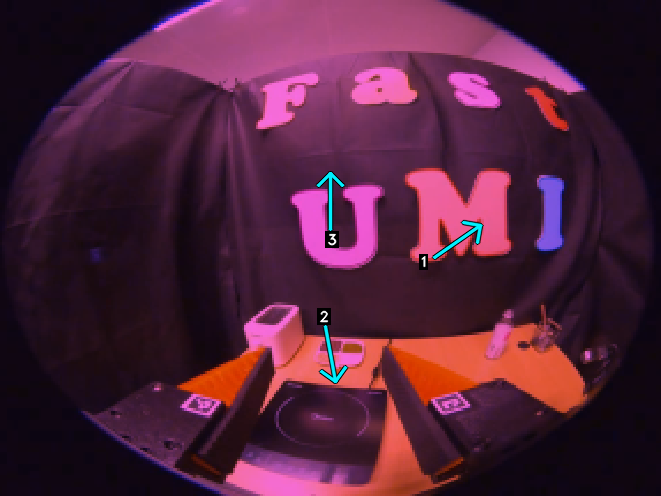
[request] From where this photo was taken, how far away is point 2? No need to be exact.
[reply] 455 millimeters
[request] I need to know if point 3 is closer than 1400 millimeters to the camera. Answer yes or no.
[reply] yes
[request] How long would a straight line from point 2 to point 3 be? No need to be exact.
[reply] 656 millimeters
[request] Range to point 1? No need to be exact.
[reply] 534 millimeters
